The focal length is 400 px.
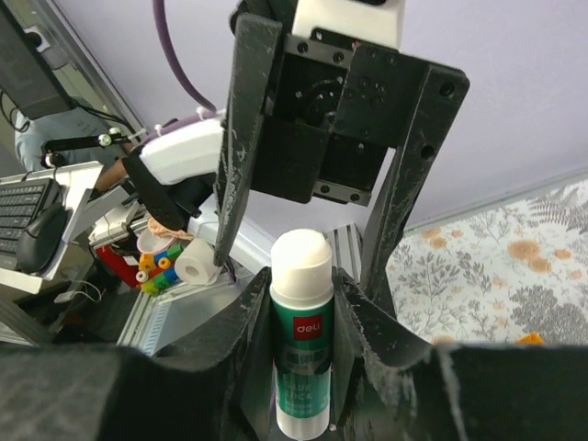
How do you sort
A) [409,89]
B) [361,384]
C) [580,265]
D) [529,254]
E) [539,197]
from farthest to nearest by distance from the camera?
[539,197], [529,254], [580,265], [409,89], [361,384]

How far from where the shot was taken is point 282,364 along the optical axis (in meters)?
0.124

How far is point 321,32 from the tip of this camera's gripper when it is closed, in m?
0.138

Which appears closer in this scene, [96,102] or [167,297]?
[96,102]

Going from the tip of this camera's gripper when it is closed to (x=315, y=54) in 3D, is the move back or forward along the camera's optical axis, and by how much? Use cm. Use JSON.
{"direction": "forward", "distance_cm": 6.6}

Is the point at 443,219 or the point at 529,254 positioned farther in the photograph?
the point at 443,219

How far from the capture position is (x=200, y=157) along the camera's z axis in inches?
17.50

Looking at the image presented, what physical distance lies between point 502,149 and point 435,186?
14.3 centimetres

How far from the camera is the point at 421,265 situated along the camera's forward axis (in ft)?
2.309

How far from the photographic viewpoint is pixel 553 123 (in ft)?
2.387

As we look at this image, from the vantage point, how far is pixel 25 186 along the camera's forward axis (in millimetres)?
666

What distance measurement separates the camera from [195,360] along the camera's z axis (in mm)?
65

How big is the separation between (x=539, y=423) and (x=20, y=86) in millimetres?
790

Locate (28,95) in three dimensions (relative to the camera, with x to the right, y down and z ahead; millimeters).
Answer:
(-423, -200, 641)

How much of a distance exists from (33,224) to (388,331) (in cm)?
59.3

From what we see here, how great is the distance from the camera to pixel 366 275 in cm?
19.2

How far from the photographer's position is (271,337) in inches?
4.74

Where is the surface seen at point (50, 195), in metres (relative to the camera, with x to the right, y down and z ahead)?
(-0.370, -0.038, 0.610)

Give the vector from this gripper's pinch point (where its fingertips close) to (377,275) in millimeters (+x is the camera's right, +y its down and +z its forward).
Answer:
(36, 6, 39)

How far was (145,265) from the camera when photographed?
1.034m

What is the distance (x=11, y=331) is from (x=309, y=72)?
2.586 metres

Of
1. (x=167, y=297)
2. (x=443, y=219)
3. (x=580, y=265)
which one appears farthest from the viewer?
(x=167, y=297)

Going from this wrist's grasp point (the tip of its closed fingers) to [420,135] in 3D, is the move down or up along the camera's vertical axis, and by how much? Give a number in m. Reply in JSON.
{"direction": "up", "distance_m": 0.063}

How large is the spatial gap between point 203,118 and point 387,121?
0.262 m

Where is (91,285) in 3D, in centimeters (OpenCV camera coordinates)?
(-131.1, 42.0, 259.2)

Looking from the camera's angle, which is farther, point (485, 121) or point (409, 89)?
point (485, 121)

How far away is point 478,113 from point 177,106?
1.812 feet
